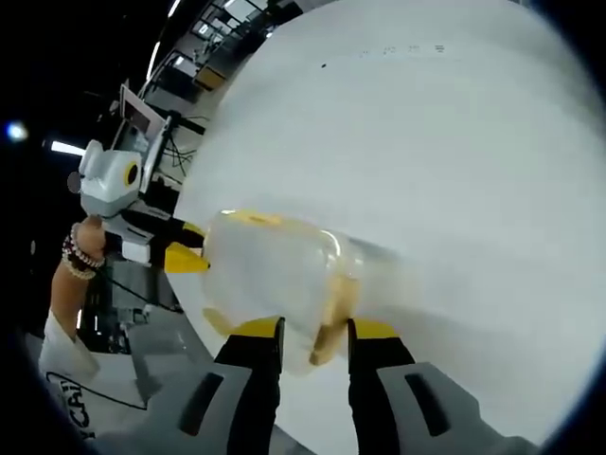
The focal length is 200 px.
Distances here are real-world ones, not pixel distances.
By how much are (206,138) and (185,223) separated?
18.27 inches

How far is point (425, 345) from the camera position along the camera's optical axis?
128 mm

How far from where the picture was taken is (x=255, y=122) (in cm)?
36.2

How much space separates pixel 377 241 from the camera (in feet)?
0.578

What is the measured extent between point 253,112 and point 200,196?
0.242 metres

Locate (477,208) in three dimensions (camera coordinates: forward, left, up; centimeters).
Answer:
(12.6, -14.2, 1.9)

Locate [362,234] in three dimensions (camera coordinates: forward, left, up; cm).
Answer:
(18.6, -4.9, -0.4)

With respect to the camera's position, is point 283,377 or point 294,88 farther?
point 294,88

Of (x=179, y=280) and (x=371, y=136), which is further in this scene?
(x=179, y=280)

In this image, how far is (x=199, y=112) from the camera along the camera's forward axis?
12.205 ft

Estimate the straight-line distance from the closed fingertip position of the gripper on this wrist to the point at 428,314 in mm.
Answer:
88

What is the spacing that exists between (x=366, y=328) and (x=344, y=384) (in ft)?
0.404

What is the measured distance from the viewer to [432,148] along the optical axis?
15.7 cm

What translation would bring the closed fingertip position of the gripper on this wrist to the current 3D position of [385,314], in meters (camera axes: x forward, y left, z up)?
(0.029, -0.055, -0.018)

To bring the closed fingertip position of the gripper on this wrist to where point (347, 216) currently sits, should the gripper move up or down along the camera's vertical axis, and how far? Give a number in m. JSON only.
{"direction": "up", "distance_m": 0.069}

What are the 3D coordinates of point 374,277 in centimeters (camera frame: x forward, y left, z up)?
(17.0, -5.7, -4.2)

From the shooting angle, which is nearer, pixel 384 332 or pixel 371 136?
pixel 384 332

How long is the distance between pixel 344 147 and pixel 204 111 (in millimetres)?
4942

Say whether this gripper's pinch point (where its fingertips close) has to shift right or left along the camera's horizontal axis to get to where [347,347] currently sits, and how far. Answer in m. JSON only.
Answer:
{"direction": "right", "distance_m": 0.024}

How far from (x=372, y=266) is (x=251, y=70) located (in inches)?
28.70

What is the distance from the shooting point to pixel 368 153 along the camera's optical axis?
0.198 meters

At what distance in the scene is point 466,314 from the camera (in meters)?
0.115

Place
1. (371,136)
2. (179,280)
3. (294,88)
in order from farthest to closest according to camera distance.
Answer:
1. (179,280)
2. (294,88)
3. (371,136)

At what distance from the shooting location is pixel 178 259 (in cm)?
16.7

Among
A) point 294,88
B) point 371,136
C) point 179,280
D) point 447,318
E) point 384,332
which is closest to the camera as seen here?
point 384,332

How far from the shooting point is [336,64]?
264 millimetres

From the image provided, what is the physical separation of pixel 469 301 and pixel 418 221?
0.084m
